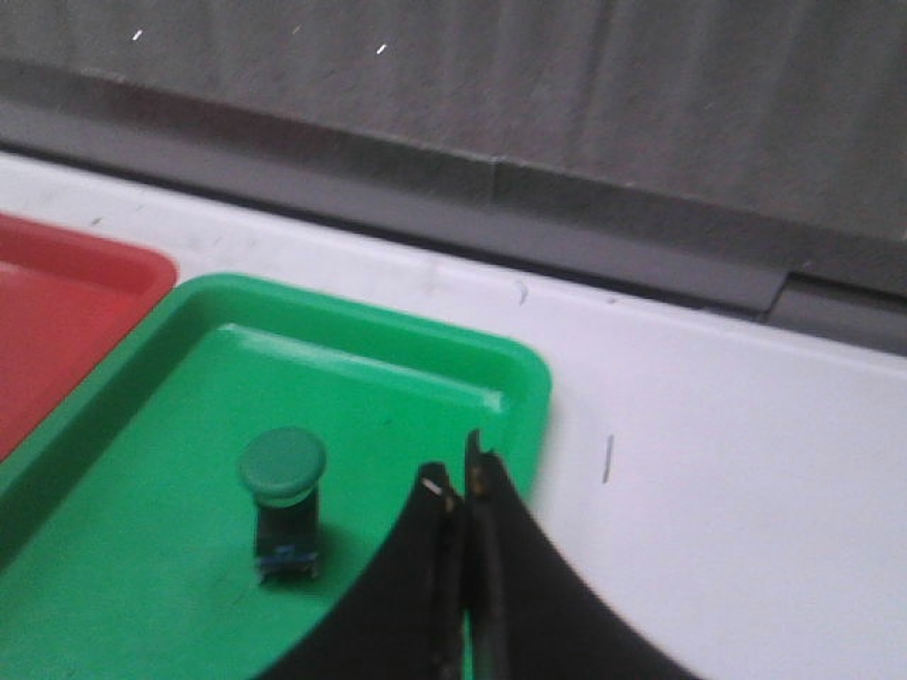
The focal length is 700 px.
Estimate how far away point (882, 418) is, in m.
0.47
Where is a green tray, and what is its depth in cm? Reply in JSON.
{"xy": [131, 581], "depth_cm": 34.4}
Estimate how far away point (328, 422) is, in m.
0.43
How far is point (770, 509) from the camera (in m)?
0.41
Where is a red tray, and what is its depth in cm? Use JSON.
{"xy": [77, 291], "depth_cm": 50.5}
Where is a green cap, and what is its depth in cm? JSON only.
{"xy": [281, 466], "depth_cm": 31.1}
